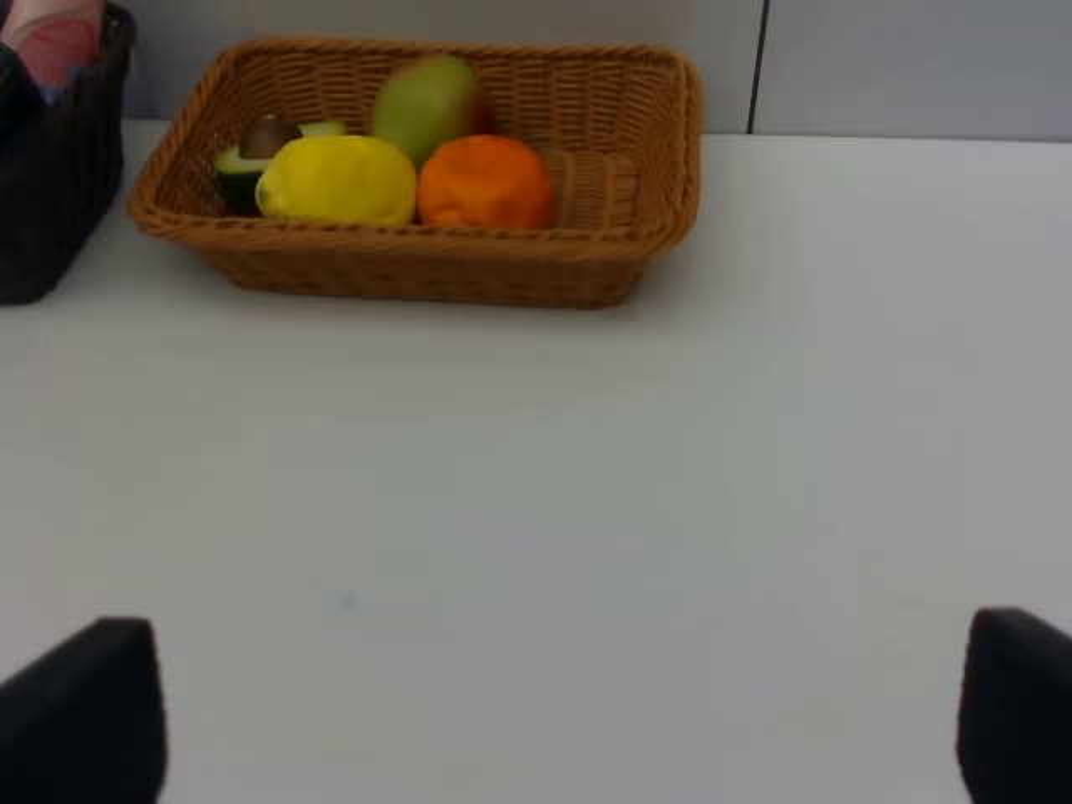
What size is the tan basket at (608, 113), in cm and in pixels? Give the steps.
Actual span ≈ 29.4 cm
Edges: (147, 165), (700, 179)
Apparent span = sqrt((700 - 147)^2 + (179 - 165)^2) = 553 px
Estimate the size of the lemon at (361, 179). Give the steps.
Actual span ≈ 8.0 cm
Edges: (264, 175), (416, 182)
Apparent span = sqrt((416 - 264)^2 + (182 - 175)^2) = 152 px
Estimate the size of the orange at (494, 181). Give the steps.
Actual span ≈ 7.2 cm
Edges: (419, 181), (550, 181)
Apparent span = 550 - 419 = 131 px
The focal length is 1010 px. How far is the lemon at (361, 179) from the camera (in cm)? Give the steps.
Distance from the camera = focal length * actual span / apparent span = 1010 * 8.0 / 152 = 53.2 cm
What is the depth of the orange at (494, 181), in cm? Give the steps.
Distance from the camera = focal length * actual span / apparent span = 1010 * 7.2 / 131 = 55.5 cm
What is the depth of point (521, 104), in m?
0.632
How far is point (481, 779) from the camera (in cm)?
38.1
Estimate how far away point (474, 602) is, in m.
0.434
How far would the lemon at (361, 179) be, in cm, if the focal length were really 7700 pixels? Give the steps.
Distance from the camera = focal length * actual span / apparent span = 7700 * 8.0 / 152 = 405.3 cm
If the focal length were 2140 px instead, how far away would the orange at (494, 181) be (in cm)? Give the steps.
Distance from the camera = focal length * actual span / apparent span = 2140 * 7.2 / 131 = 117.6 cm
